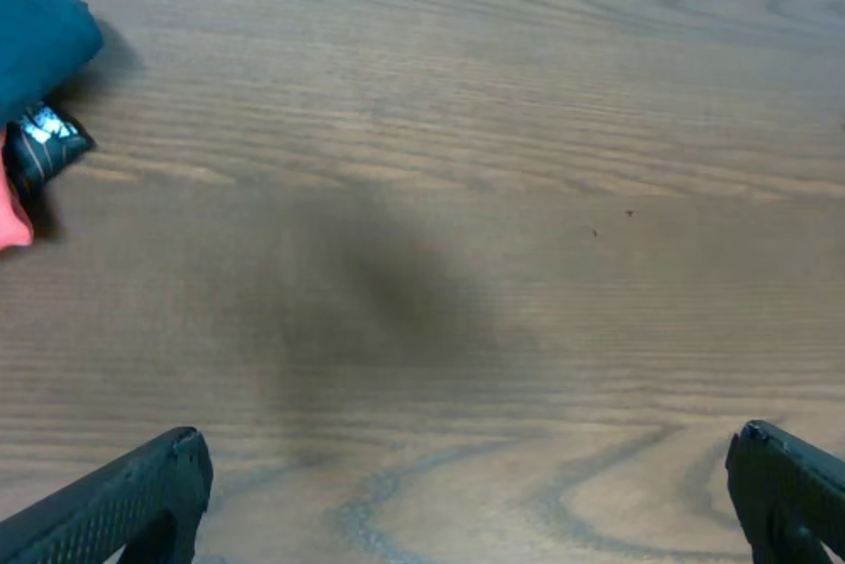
pointing at the navy cloth at (14, 38): required horizontal and vertical move
Report lengths in inches. No need to be exact. Positive means right and up. [-10, 2]
What is the depth gap between the gripper fingertips and the navy cloth at (14, 38), along the approach direction only in inches? No need to be exact. 10
